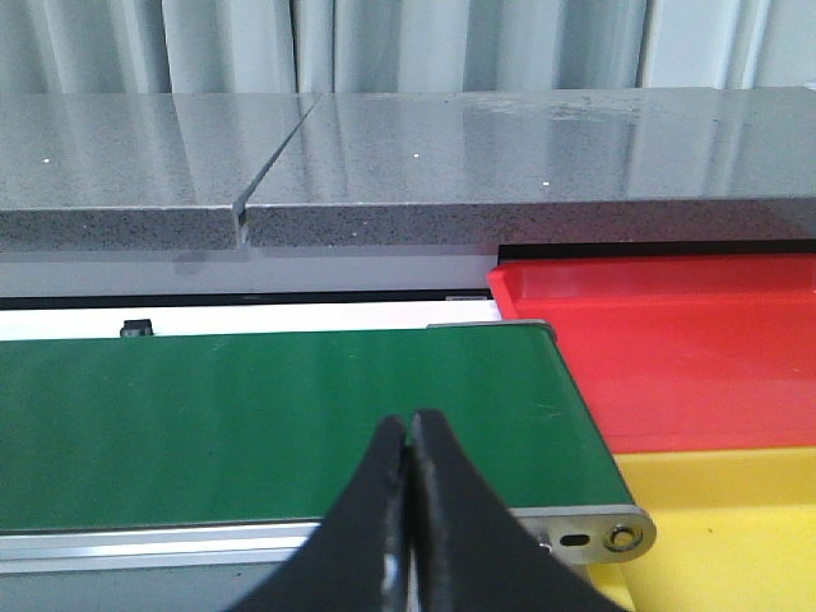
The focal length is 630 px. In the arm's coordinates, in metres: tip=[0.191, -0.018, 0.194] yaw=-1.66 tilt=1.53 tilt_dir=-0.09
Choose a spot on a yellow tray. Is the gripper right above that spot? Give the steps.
Yellow tray: pixel (732, 513)
Where the gripper would land: below the image
Error right in the image ~ 0.172 m
Error up in the image ~ 0.170 m
Image right, in the arm's axes = (cos(yaw), sin(yaw)) = (cos(-1.66), sin(-1.66)) = (-0.089, -0.996)
Image up, in the arm's axes = (-sin(yaw), cos(yaw)) = (0.996, -0.089)
Move = error right * image right + error up * image up = 0.172 * (-0.089, -0.996) + 0.170 * (0.996, -0.089) = (0.154, -0.186) m
Target = tip + move = (0.191, -0.018) + (0.154, -0.186) = (0.345, -0.204) m
Length of the move = sqrt(0.154**2 + (-0.186)**2) = 0.241 m
Lined up (within 0.02 m)? 0.241 >= 0.02, so no
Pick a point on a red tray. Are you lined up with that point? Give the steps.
Red tray: pixel (690, 351)
Where the gripper would land: below the image
Error right in the image ~ 0.215 m
Error up in the image ~ 0.334 m
Image right, in the arm's axes = (cos(yaw), sin(yaw)) = (cos(-1.66), sin(-1.66)) = (-0.089, -0.996)
Image up, in the arm's axes = (-sin(yaw), cos(yaw)) = (0.996, -0.089)
Move = error right * image right + error up * image up = 0.215 * (-0.089, -0.996) + 0.334 * (0.996, -0.089) = (0.314, -0.244) m
Target = tip + move = (0.191, -0.018) + (0.314, -0.244) = (0.505, -0.262) m
Length of the move = sqrt(0.314**2 + (-0.244)**2) = 0.398 m
Lined up (within 0.02 m)? 0.398 >= 0.02, so no
